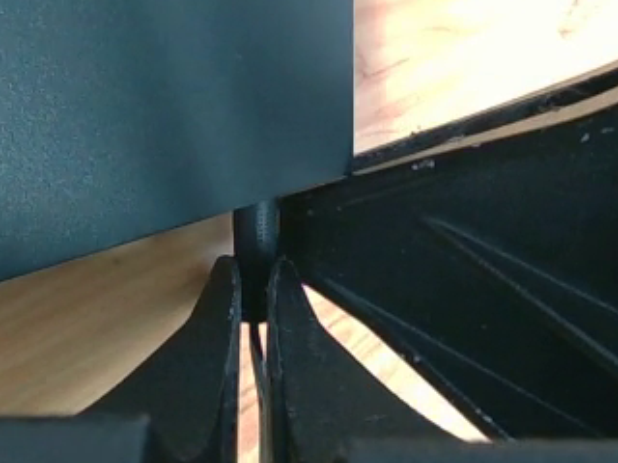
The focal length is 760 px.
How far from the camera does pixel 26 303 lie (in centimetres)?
11.9

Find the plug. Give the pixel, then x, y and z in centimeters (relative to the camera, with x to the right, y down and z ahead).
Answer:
(253, 230), at (-1.0, 0.0, 13.7)

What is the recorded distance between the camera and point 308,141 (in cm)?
12.5

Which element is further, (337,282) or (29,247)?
(337,282)

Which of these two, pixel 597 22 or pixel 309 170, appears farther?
pixel 597 22

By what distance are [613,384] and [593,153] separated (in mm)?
34

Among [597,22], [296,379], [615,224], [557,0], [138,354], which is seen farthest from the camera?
[597,22]

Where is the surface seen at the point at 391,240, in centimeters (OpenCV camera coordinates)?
(1.4, 0.1, 13.0)

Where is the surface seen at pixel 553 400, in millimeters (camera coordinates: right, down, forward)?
(38, 26, 121)

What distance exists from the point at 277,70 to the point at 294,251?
4.0 centimetres

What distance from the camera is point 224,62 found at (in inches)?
4.23

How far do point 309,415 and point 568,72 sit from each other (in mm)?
236

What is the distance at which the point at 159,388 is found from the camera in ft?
0.274

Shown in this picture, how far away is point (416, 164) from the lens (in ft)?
0.406

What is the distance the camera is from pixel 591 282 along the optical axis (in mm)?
115

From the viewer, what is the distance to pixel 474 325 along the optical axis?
0.126 metres

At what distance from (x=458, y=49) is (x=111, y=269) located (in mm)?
127

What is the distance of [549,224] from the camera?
11.5 centimetres
